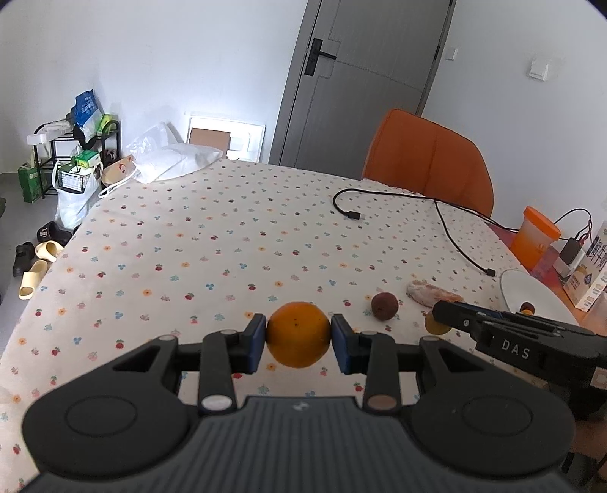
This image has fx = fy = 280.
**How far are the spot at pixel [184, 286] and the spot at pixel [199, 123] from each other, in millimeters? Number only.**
1557

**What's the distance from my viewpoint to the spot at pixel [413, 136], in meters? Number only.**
0.709

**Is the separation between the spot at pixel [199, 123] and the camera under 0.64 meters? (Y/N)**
N

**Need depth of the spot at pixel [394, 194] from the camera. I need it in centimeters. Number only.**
52.7

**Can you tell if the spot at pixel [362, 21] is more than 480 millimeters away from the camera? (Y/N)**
Y

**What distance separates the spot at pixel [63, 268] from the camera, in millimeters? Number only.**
198

